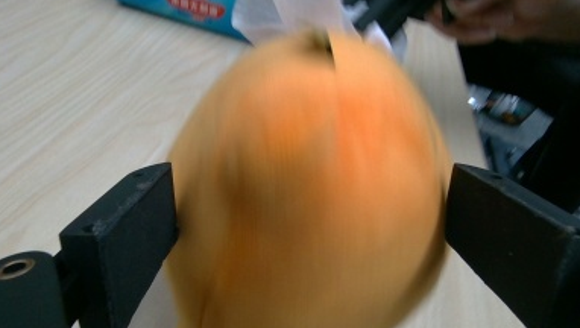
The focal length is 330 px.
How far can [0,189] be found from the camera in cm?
17.1

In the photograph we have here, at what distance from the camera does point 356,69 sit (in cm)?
8.9

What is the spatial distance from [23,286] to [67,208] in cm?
14.0

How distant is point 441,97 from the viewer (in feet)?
1.032

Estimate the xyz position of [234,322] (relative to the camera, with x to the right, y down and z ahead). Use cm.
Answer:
(-1.5, 4.2, 8.6)

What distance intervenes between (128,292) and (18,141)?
0.612ft

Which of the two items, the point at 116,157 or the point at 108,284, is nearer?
the point at 108,284

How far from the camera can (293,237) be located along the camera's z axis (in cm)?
7.9

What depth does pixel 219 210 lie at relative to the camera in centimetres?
8.6

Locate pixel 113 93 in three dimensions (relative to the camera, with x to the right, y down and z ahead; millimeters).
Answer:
(-130, -52, 237)

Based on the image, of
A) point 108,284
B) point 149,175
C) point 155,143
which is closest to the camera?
point 108,284

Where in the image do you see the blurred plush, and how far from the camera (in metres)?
(308, 196), 0.078 metres

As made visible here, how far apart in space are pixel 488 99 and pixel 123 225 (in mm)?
1778

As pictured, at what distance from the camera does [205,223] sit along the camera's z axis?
89mm

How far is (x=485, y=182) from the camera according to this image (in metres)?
0.082

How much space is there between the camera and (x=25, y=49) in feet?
0.834

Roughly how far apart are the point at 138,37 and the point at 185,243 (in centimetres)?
26.7

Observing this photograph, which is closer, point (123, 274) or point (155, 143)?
point (123, 274)
